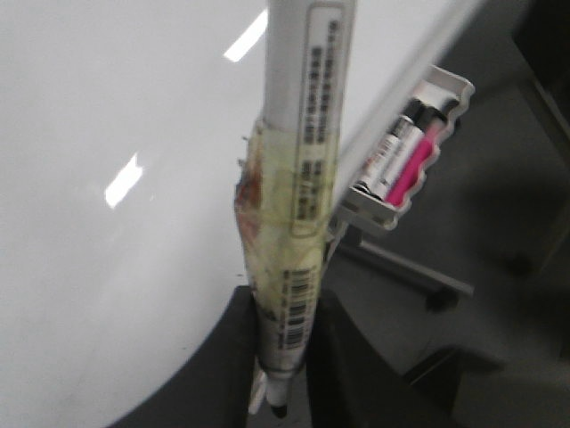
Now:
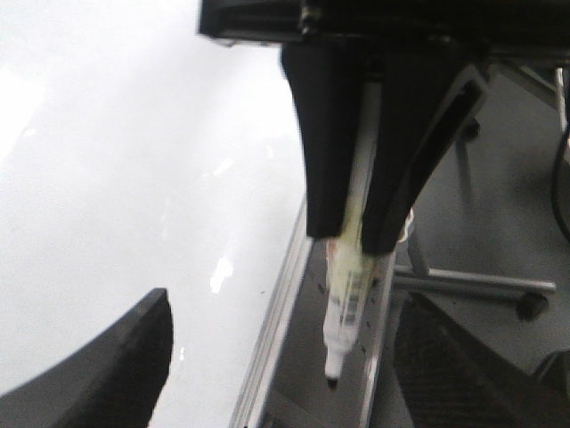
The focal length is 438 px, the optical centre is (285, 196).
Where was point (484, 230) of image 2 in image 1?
[425, 218]
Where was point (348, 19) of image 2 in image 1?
out of view
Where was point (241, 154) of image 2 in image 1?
hidden
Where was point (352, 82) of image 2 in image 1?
moved
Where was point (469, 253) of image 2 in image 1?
[404, 236]
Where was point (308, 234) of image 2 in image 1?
moved
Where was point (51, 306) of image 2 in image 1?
out of view
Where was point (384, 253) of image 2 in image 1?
moved
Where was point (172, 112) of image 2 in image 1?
out of view
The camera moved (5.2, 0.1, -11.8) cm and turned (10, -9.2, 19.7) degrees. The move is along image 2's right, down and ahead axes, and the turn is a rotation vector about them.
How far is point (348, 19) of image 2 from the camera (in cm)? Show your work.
In image 1: out of view, so can't triangulate
Estimated depth ~ 13.1 cm
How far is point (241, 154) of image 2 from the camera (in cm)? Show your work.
In image 1: hidden, so can't triangulate
Estimated depth ~ 36.5 cm
